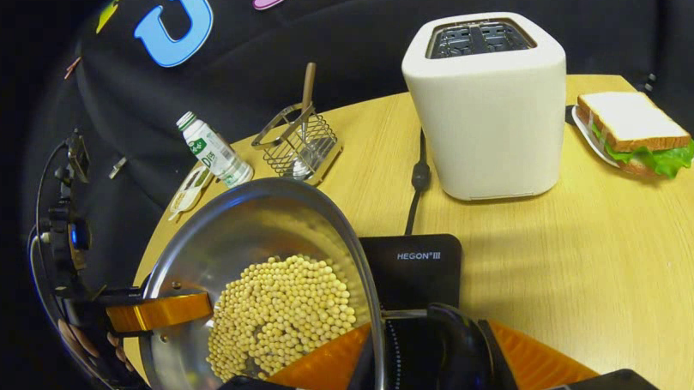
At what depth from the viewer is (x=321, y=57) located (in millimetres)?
609

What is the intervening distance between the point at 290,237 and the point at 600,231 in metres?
0.272

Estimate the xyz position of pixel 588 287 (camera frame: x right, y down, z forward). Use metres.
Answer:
(0.183, 0.084, 0.141)

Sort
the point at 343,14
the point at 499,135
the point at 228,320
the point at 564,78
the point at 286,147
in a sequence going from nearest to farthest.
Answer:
1. the point at 564,78
2. the point at 499,135
3. the point at 228,320
4. the point at 286,147
5. the point at 343,14

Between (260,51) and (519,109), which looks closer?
(519,109)

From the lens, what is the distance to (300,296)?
199mm

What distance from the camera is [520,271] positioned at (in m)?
0.186

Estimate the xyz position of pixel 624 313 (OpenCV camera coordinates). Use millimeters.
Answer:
(200, 105, 107)

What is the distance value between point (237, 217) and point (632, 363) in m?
0.359

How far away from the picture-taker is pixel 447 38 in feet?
0.821

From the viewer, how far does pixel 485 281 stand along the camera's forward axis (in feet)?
0.647

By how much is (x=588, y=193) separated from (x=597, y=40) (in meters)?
0.547

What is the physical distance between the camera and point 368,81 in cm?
64.0

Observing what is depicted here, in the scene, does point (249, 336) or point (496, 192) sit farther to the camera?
point (496, 192)

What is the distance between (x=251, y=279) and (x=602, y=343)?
302mm

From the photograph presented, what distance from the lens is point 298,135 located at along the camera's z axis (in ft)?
1.298

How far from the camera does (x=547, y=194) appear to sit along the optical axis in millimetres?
217
